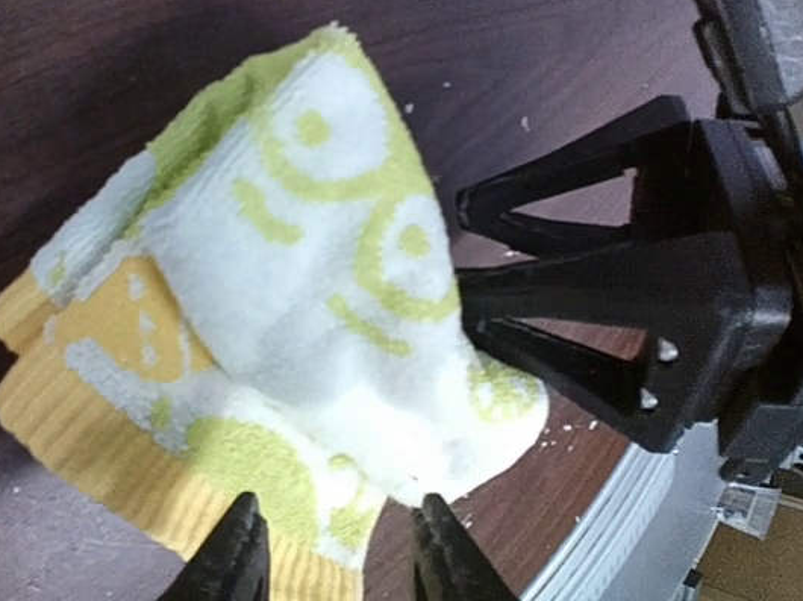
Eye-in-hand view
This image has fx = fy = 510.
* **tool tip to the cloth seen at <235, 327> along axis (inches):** 0.9
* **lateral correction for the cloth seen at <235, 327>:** left
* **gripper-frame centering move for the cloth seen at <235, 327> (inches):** 0.8 to the left, 1.2 up
